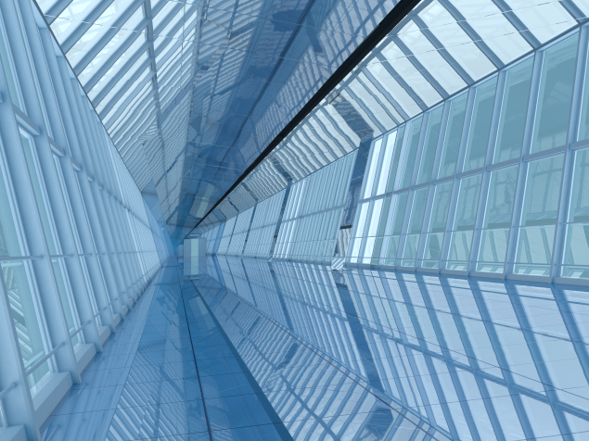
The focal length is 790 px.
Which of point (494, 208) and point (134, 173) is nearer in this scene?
point (134, 173)

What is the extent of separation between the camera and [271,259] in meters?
44.9

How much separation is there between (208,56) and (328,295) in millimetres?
4756

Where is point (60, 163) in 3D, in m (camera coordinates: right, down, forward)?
(-3.02, -0.76, 10.68)

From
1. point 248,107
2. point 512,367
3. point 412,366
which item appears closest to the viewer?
point 512,367

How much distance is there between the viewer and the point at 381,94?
55.7 ft

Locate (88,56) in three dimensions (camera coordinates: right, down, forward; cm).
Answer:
(-376, -293, 1439)

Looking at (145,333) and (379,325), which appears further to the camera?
(145,333)

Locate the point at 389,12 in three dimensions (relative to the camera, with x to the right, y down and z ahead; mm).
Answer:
(1146, -2481, 9391)

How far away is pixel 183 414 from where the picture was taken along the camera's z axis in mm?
5205

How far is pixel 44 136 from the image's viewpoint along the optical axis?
8686mm

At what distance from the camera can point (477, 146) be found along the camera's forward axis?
36891 mm

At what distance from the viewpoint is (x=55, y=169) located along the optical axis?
8.69m

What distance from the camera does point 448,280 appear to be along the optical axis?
54.6 feet

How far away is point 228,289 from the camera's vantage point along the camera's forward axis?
19188mm

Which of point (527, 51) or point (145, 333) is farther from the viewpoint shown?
point (527, 51)

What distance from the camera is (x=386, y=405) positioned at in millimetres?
4968

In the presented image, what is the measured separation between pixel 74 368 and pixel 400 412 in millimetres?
3007

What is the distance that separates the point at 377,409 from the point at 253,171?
2661 centimetres

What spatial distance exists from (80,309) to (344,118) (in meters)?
12.2

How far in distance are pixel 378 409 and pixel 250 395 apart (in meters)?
1.09

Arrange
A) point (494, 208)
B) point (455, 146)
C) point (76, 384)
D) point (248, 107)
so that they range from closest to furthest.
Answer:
point (76, 384)
point (248, 107)
point (494, 208)
point (455, 146)

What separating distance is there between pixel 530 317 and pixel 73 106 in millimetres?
9212
